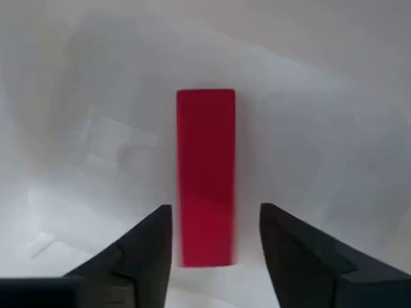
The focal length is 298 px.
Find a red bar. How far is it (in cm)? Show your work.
Position in the image: (204, 174)
Opposite edges: (206, 89), (206, 267)
Span in the image = 267 − 89 = 178 px
Physical span ≈ 7.8 cm
Distance = focal length × physical span ÷ span in the image = 298 × 7.8 ÷ 178 = 13.1 cm
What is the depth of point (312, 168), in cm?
14.7
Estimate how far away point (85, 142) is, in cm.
15.2
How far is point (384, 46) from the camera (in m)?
0.137
